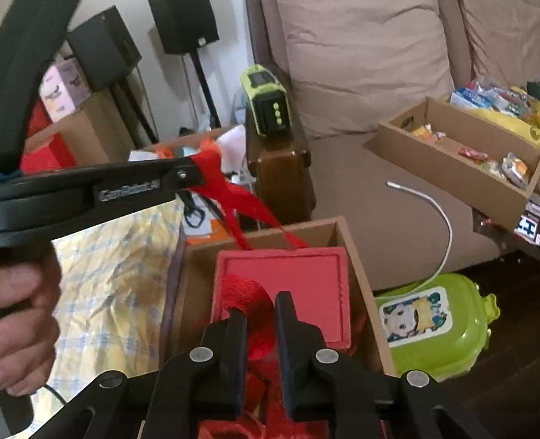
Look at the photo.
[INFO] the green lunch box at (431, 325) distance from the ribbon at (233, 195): 0.461 m
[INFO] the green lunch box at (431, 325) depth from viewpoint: 0.461 m
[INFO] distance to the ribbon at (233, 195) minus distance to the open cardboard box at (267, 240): -0.237 m
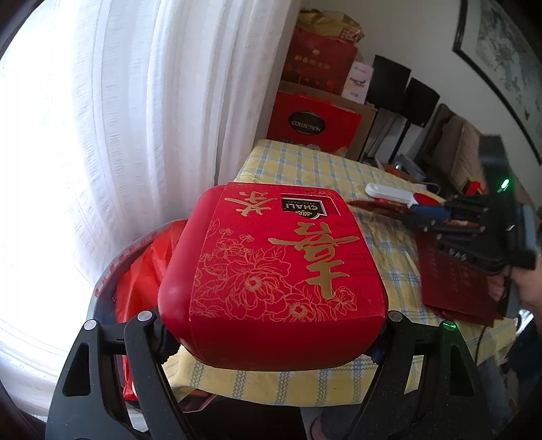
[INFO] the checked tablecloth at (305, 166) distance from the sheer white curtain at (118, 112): 0.288 m
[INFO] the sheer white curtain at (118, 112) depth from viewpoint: 0.186 m
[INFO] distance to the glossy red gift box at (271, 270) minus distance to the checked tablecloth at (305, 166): -0.260 m
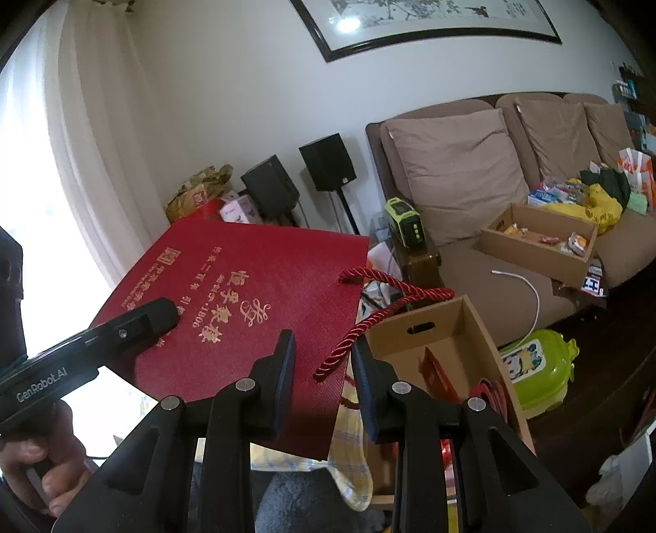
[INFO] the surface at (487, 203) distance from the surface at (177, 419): 1.001 m
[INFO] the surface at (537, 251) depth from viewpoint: 0.493 m
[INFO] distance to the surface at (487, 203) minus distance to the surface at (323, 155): -0.198 m
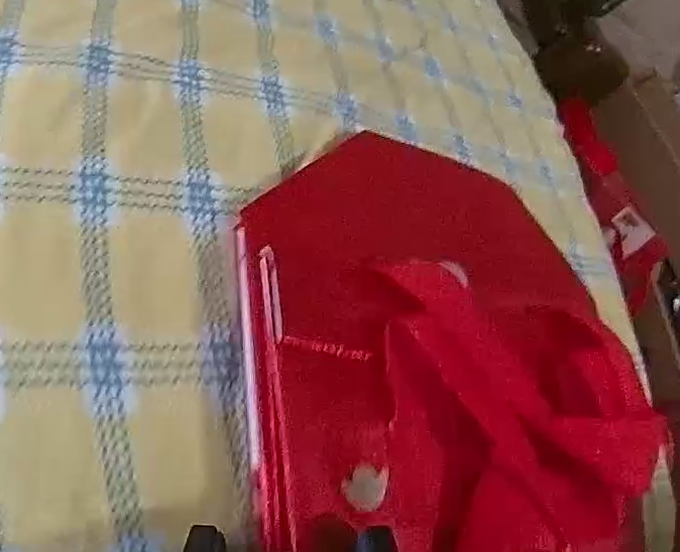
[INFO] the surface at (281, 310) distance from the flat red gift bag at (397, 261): 0.040 m
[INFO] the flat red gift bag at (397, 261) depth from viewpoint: 0.170 m
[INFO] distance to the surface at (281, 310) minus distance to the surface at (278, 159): -0.042 m
